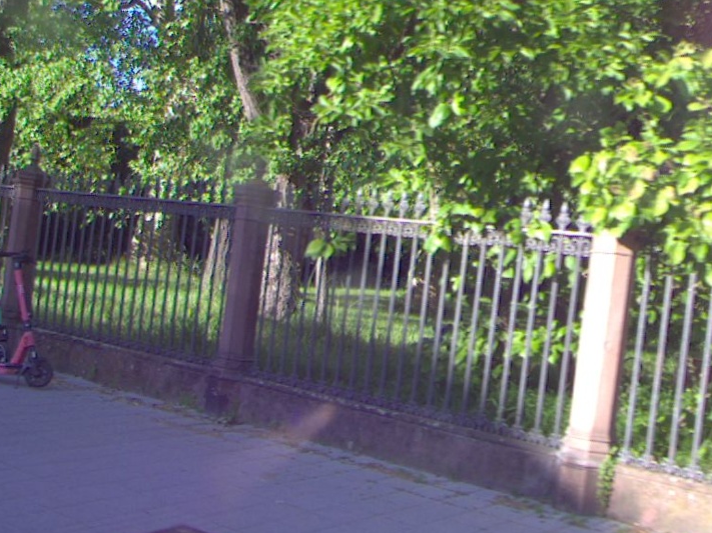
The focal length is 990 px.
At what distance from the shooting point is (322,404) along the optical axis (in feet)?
26.9

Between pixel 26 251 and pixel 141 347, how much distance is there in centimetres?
227

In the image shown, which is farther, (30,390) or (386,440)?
(30,390)

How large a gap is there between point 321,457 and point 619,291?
2675 millimetres

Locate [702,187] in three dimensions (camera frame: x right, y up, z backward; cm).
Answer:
(218, 48, -602)

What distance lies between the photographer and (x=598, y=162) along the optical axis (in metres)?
6.15

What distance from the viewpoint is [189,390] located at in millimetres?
9386

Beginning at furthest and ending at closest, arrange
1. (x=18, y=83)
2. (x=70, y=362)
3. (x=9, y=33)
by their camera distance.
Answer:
(x=9, y=33) > (x=18, y=83) > (x=70, y=362)

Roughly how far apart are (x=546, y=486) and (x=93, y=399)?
4610 millimetres

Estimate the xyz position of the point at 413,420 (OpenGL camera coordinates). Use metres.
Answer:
(0.46, -1.15, -7.59)

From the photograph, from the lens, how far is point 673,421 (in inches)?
282

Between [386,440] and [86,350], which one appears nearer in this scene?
[386,440]

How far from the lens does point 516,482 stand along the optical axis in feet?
22.5

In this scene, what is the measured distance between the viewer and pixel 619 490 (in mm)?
6352

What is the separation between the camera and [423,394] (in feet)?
26.1

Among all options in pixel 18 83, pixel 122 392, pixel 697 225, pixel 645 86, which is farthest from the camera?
pixel 18 83

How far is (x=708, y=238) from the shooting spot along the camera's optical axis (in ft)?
18.7

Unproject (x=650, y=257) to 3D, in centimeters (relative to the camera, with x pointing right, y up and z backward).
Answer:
(221, 7, -722)

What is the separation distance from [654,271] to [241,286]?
3657 mm

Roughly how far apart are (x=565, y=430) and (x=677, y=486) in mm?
1150

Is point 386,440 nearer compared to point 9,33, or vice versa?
point 386,440

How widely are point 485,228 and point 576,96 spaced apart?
1.35m

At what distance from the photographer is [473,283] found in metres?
8.51
